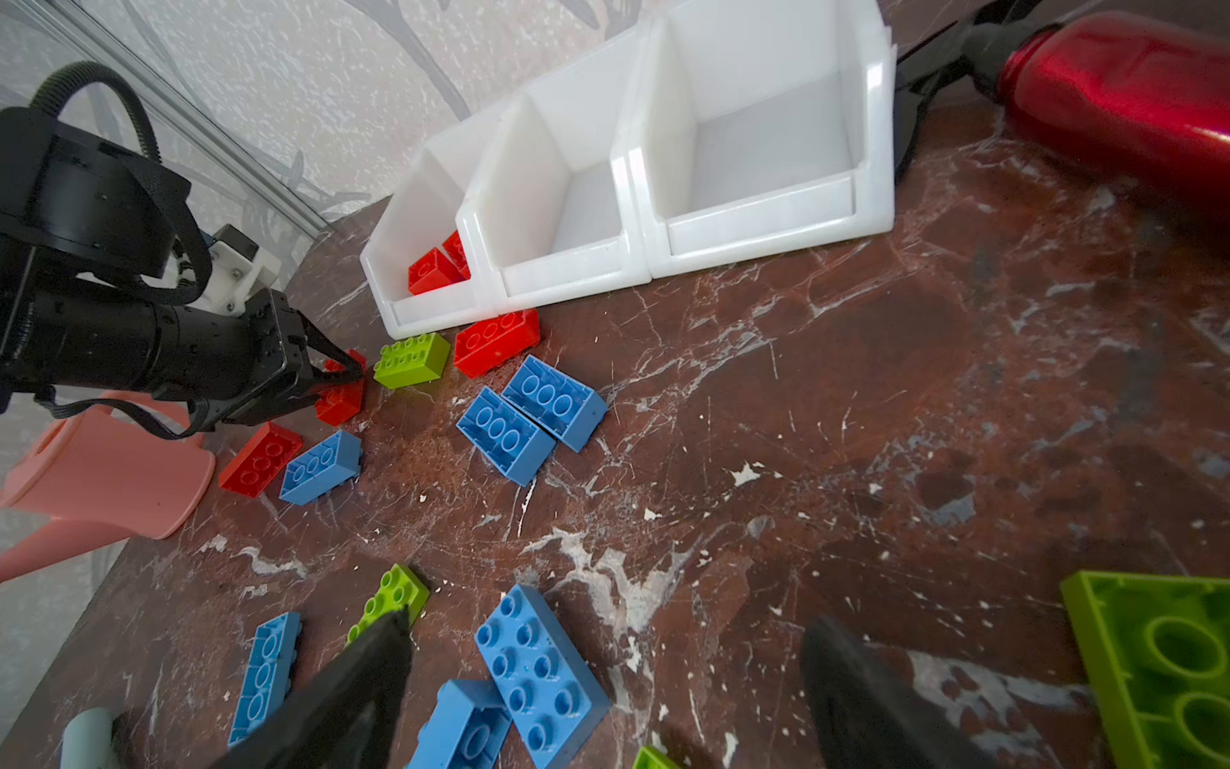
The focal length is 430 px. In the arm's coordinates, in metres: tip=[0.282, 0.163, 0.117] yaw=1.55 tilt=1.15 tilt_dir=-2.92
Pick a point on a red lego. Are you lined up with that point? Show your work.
Red lego: pixel (501, 338)
Where the gripper would land if lowered straight down: (724, 670)
Gap right in the picture ≈ -0.116 m
Gap up in the picture ≈ 0.192 m
Picture right, in the arm's axes = (cos(yaw), sin(yaw)) = (cos(1.55), sin(1.55)) = (0.021, 1.000)
Picture up, in the arm's axes = (-sin(yaw), cos(yaw)) = (-1.000, 0.021)
Move = gap right × picture right + gap up × picture up = -0.116 × (0.021, 1.000) + 0.192 × (-1.000, 0.021) = (-0.194, -0.112) m
Target = tip + move = (0.282, 0.163) + (-0.194, -0.112) = (0.088, 0.051) m
Distance to move = √((-0.194)² + (-0.112)²) = 0.224 m
Lined up (within 0.02 m)? 0.224 ≥ 0.02, so no
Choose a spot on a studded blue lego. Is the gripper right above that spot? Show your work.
Studded blue lego: pixel (497, 428)
Where the gripper would land if lowered straight down: (724, 670)
Gap right in the picture ≈ -0.116 m
Gap up in the picture ≈ 0.126 m
Picture right, in the arm's axes = (cos(yaw), sin(yaw)) = (cos(1.55), sin(1.55)) = (0.021, 1.000)
Picture up, in the arm's axes = (-sin(yaw), cos(yaw)) = (-1.000, 0.021)
Move = gap right × picture right + gap up × picture up = -0.116 × (0.021, 1.000) + 0.126 × (-1.000, 0.021) = (-0.128, -0.113) m
Target = tip + move = (0.282, 0.163) + (-0.128, -0.113) = (0.154, 0.050) m
Distance to move = √((-0.128)² + (-0.113)²) = 0.171 m
Lined up (within 0.02 m)? 0.171 ≥ 0.02, so no
